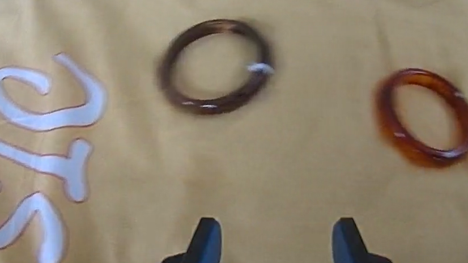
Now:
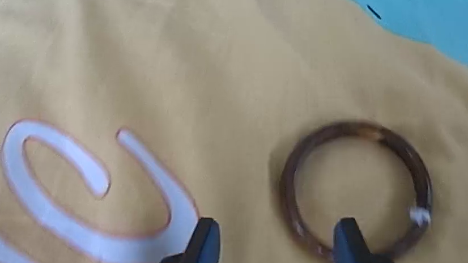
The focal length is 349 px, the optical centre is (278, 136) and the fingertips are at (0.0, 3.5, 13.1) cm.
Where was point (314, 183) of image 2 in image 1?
[185, 65]
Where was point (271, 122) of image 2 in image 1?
[154, 34]
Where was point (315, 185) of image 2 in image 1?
[185, 65]
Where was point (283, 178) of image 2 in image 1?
[162, 65]
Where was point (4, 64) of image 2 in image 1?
out of view
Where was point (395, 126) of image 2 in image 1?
[240, 17]
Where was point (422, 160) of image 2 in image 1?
[265, 36]
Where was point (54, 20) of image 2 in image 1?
[15, 8]
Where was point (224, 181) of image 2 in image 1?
[122, 72]
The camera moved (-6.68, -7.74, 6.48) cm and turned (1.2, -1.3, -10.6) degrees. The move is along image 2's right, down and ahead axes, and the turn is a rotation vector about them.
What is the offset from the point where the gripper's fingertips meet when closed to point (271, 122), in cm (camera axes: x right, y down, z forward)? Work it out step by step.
In image 1: (154, 34)
Lens distortion: too large to triangulate
Depth by eye ≈ 17.3 cm
Right of the camera = (x − centre x) × depth / focal length = (271 − 278) × 17.3 / 349 = -0.3 cm
Down from the camera = (y − centre y) × depth / focal length = (122 − 136) × 17.3 / 349 = -0.7 cm
From the fingertips = (right, down, depth) − fingertips = (-0.3, -0.7, 17.3) − (0.0, 3.5, 13.1) = (-0.3, -4.2, 4.2) cm
If I closed now, would that point be between the fingertips? no
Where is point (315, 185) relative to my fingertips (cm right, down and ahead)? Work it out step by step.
In image 1: (185, 65)
Lens distortion: small
Corrected for the turn = (185, 65) rotated by (-1.2, 1.3, 10.6) degrees = (208, 58)
Disparity in y = 58 − 185 = -127 px
Pixels from centre = 58 − 136 = -78 px
Depth = (focal length × move down − pixels from centre × move ahead) / disparity = (349 × (-7.74) − (-78) × 6.48) / (-127) = (-2701.26 − (-505.44)) / (-127) = -2195.82 / (-127) = 17.3 cm
Right of the camera = (x − centre x) × depth / focal length = (315 − 278) × 17.3 / 349 = 1.8 cm
Down from the camera = (y − centre y) × depth / focal length = (185 − 136) × 17.3 / 349 = 2.4 cm
From the fingertips = (right, down, depth) − fingertips = (1.8, 2.4, 17.3) − (0.0, 3.5, 13.1) = (1.8, -1.1, 4.2) cm
If I closed now, would that point be between the fingertips? no
